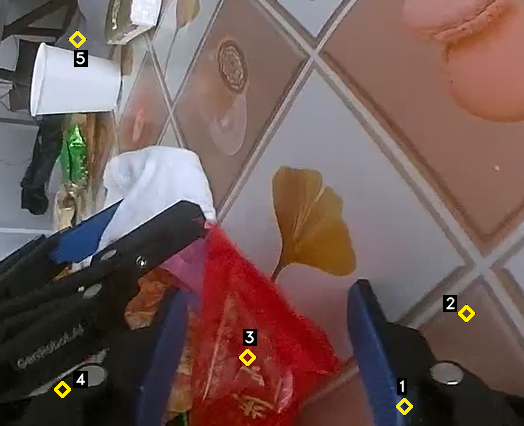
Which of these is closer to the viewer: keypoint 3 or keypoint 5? keypoint 3
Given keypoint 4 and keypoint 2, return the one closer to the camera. keypoint 4
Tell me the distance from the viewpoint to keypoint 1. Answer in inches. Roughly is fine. approx. 3 inches
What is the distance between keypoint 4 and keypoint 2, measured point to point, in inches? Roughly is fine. approx. 4 inches
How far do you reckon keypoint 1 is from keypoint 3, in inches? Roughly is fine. approx. 3 inches
